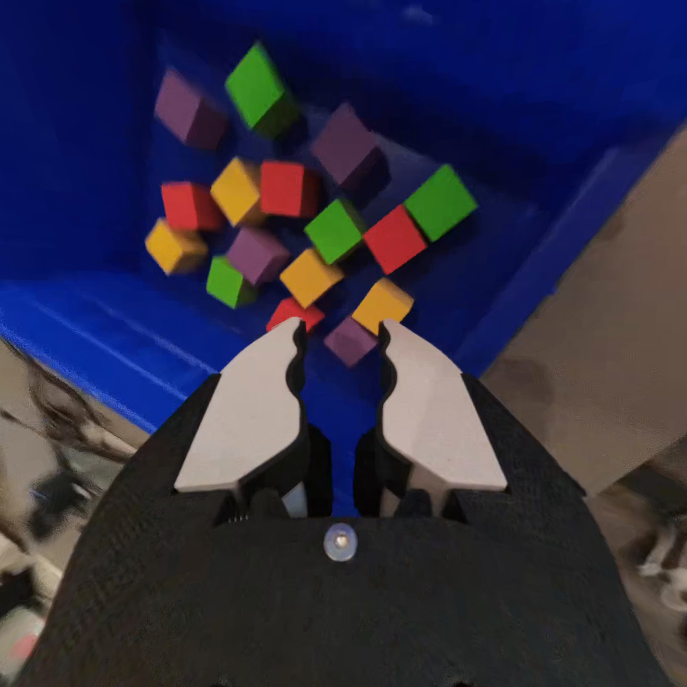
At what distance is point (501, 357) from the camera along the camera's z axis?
181mm

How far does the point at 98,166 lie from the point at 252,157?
0.116 meters

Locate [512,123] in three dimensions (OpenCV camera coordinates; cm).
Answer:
(7.4, -9.7, 12.7)

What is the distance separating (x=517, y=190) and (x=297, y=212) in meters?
0.115

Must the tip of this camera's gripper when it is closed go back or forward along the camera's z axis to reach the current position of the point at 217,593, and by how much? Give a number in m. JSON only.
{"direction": "back", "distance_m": 0.100}

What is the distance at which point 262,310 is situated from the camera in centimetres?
22.2

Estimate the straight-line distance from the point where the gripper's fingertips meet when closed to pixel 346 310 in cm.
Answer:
5.8

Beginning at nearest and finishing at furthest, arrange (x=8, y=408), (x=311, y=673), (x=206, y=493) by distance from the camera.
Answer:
(x=311, y=673) < (x=206, y=493) < (x=8, y=408)

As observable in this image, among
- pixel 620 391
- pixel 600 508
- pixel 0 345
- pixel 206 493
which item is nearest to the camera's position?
pixel 206 493

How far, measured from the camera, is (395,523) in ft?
0.170

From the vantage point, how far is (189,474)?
0.210 ft

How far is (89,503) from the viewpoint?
0.539 meters

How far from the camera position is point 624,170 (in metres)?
0.099

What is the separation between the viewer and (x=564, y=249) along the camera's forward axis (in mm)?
111

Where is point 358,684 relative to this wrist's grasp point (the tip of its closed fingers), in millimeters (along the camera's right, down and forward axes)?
(3, 53, -107)

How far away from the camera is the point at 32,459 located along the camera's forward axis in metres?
0.526

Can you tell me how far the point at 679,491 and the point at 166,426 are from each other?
1.386 metres

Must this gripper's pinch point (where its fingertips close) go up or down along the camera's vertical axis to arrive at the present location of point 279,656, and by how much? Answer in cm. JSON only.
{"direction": "down", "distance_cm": 5.1}

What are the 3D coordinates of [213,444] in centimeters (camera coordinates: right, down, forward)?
(-3.2, 2.5, 7.1)

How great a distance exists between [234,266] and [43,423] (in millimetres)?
511

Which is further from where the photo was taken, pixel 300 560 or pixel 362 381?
pixel 362 381

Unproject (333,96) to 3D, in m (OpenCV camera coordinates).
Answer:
(-0.006, -0.135, 0.157)

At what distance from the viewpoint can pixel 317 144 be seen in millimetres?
146

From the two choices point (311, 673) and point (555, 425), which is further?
point (555, 425)

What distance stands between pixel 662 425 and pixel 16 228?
410mm

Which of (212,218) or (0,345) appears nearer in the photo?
(212,218)

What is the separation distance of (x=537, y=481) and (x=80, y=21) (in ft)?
0.986
